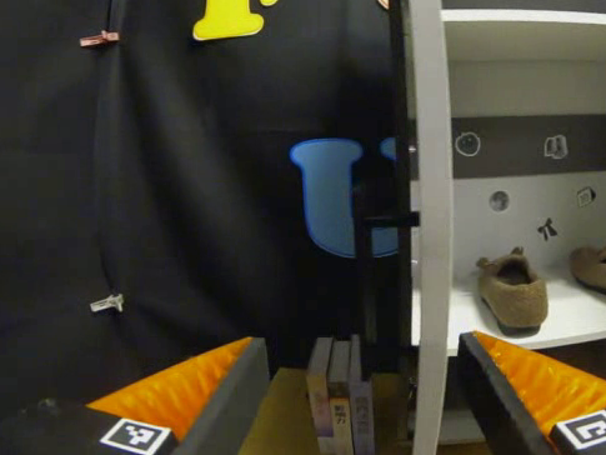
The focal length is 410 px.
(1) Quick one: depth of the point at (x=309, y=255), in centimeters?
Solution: About 100.6 cm.
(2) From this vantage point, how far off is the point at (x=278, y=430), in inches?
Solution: About 28.0 in.
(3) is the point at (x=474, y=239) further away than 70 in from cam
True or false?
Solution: False.
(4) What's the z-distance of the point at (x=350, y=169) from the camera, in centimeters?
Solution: About 92.9 cm.
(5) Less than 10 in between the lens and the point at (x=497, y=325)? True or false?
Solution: False.
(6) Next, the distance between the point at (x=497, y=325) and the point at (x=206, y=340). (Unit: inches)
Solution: About 30.4 in.
